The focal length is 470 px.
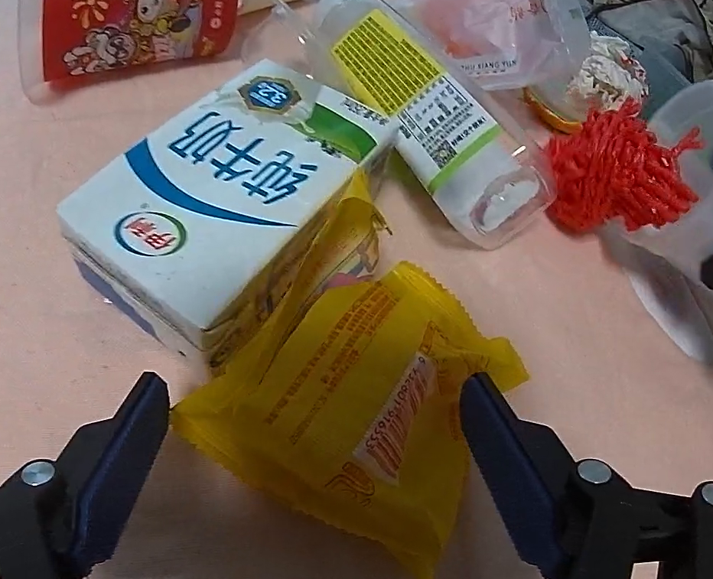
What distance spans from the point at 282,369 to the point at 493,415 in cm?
4.9

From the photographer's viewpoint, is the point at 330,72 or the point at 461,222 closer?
the point at 461,222

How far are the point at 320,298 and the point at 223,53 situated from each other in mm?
197

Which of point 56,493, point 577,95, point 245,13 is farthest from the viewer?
point 245,13

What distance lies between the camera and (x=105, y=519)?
0.224 feet

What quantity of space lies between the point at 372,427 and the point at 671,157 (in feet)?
0.54

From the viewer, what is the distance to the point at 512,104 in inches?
11.03

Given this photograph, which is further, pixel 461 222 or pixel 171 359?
pixel 461 222

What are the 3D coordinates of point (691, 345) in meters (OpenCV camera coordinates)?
(0.177, 0.032, 0.202)

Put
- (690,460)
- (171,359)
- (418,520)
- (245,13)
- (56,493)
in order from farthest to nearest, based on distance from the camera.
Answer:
(245,13)
(690,460)
(171,359)
(418,520)
(56,493)

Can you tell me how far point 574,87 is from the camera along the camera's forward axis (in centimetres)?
23.9

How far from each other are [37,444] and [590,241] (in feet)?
0.83

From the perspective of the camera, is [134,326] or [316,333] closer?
[316,333]

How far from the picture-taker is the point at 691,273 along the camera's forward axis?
17.2cm

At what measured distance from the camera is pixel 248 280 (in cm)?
11.8

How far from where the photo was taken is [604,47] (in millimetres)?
233

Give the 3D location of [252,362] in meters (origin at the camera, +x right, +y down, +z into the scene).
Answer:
(-0.024, 0.017, 0.108)

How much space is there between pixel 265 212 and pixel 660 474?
18.7 centimetres

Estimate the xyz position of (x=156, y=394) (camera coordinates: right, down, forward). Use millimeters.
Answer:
(-45, 25, 100)

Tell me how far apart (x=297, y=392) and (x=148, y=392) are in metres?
0.04

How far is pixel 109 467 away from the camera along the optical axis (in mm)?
73

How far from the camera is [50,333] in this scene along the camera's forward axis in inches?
5.36

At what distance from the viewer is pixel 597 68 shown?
8.89 inches
